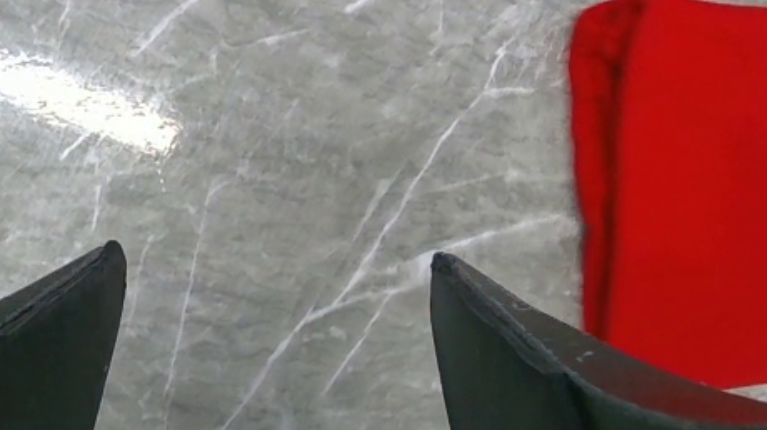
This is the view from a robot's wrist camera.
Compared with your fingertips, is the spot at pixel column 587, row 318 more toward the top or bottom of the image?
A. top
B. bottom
B
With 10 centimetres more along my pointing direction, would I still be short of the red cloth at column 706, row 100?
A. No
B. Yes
B
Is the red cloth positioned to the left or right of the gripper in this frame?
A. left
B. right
B
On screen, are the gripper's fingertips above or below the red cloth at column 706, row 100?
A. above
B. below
B
